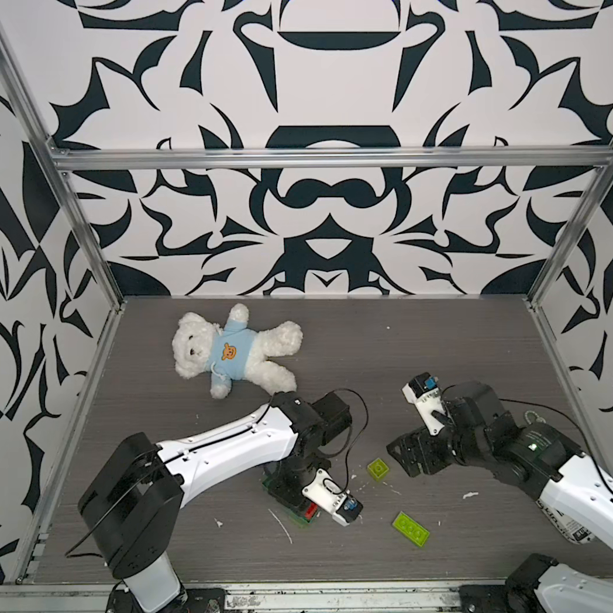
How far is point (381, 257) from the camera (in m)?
1.18
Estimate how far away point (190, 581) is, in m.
0.79
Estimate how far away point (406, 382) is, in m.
0.71
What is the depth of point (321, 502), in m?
0.71
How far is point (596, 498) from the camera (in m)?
0.48
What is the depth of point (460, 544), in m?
0.83
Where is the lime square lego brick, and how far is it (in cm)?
(378, 468), 90.2 cm
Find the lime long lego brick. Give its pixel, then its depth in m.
(408, 527), 0.842 m
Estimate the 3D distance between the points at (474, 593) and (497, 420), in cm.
38.6
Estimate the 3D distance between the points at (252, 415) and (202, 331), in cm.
49.8
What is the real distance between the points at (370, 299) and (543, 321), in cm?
48.9
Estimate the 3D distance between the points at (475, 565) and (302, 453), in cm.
44.3
